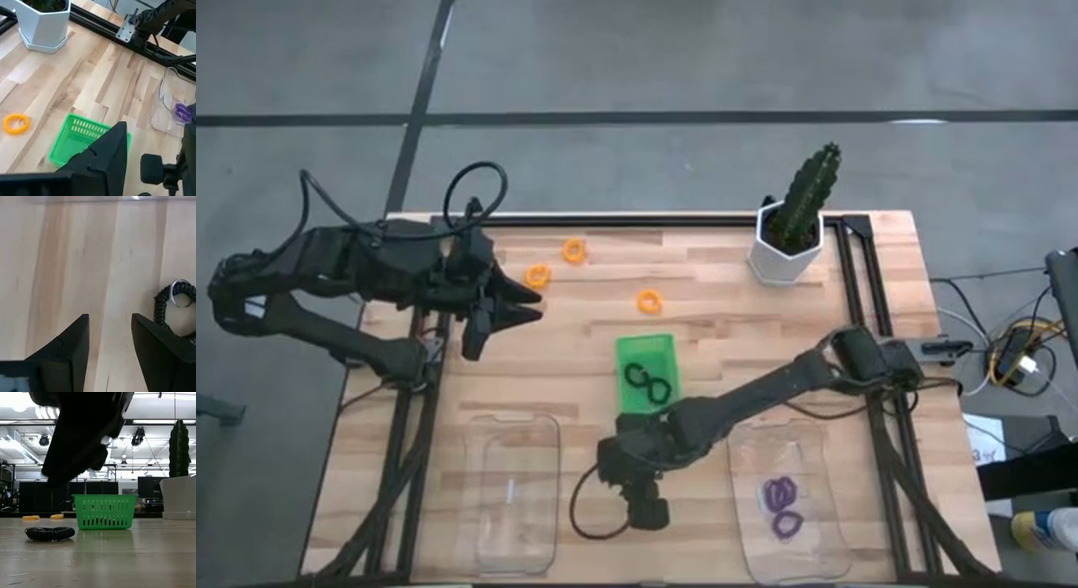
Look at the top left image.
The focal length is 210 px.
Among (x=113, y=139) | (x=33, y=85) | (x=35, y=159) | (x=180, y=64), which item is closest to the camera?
(x=113, y=139)

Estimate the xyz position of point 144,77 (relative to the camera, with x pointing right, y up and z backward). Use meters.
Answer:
(0.159, 0.070, -0.702)

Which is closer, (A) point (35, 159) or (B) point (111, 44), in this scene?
(A) point (35, 159)

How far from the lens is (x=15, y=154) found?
0.51 meters

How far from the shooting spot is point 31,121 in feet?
1.84

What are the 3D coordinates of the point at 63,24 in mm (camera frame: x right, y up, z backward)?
(-92, 205, -615)

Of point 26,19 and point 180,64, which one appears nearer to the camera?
point 26,19

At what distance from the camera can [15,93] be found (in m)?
0.60

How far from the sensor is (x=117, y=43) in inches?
30.22

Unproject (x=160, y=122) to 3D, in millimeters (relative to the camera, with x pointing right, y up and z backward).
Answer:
(184, -72, -603)

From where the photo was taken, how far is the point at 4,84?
1.986 ft

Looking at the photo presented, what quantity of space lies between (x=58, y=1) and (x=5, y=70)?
238mm

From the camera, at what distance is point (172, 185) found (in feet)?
1.25

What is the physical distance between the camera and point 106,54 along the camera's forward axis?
0.73 meters

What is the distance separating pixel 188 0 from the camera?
41.4 cm

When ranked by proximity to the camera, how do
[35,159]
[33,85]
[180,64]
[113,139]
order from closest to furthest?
[113,139] → [35,159] → [33,85] → [180,64]

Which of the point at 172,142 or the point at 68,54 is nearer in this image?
the point at 172,142

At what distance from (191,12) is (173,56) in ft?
0.98

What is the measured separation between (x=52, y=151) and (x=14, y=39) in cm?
39.9

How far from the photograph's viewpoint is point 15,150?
511 millimetres

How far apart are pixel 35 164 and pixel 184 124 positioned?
1.386 feet

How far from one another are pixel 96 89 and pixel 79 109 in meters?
0.09

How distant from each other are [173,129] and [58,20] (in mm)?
446
